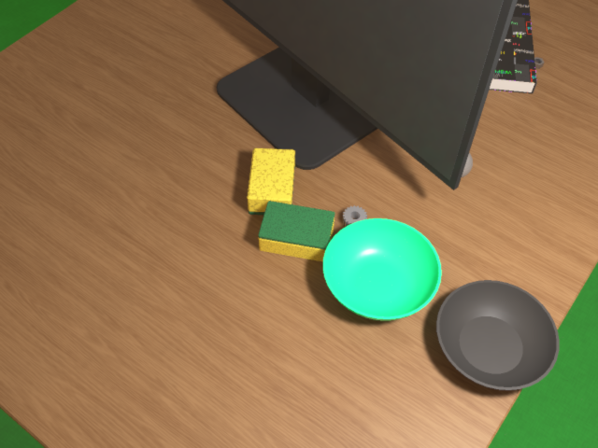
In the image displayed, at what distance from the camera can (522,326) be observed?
806 mm

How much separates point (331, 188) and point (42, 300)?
0.39 metres

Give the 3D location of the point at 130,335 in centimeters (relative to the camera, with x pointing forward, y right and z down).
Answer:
(80.5, -19.6, 12.9)

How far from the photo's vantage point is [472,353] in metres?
0.79

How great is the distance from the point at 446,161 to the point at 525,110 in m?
0.28

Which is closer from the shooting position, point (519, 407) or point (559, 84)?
point (559, 84)

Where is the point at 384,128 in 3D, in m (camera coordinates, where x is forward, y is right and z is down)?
(0.876, 0.108, -0.121)

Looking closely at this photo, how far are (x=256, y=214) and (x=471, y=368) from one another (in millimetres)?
329

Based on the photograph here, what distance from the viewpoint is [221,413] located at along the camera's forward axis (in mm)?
752

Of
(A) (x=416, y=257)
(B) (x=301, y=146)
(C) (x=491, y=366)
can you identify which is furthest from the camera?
(B) (x=301, y=146)

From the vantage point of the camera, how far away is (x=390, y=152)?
0.97 meters

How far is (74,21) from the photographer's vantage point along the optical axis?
1.13 metres

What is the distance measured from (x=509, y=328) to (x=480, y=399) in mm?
97

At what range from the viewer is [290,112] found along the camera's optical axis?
1.00m

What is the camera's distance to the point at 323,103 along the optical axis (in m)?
1.01

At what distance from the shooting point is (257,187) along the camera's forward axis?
34.89 inches
